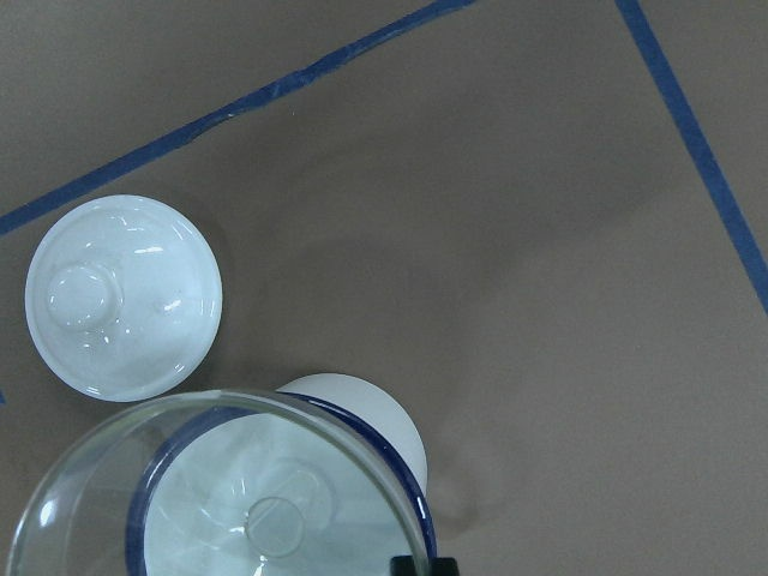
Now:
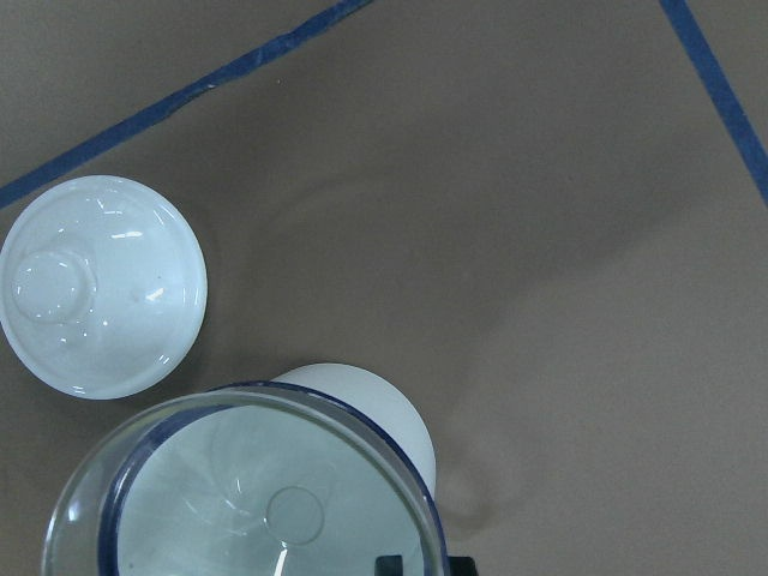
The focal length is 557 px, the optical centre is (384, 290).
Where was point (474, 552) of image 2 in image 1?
[459, 552]
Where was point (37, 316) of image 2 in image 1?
[67, 323]
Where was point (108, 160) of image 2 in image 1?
[132, 179]
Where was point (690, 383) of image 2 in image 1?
[660, 399]
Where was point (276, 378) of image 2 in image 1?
[281, 388]
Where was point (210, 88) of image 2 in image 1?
[230, 117]
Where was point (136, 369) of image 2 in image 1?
[154, 374]
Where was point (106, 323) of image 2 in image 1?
[128, 331]
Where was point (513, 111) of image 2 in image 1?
[505, 147]
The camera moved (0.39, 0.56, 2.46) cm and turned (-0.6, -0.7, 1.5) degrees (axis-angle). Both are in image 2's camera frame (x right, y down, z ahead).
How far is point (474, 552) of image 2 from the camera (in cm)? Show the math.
Match in image 1: (459, 552)
Lens distortion: small
With the camera's turn undone = (459, 552) rotated by (0.6, 0.7, -1.5) degrees = (472, 543)
Shift in y = 543 - 552 = -9 px, too small to triangulate
Depth by eye: about 25.9 cm
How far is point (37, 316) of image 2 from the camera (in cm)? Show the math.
Match in image 1: (67, 323)
Lens distortion: small
With the camera's turn undone = (67, 323) rotated by (0.6, 0.7, -1.5) degrees = (77, 325)
Shift in x = 77 - 37 = 40 px
Pixels from centre = 77 - 384 = -307 px
Depth = (focal length * move right - pixels from centre * move ahead) / shift = (557 * 0.39 - (-307) * 2.46) / 40 = (217.23 - (-755.22)) / 40 = 972.45 / 40 = 24.3 cm
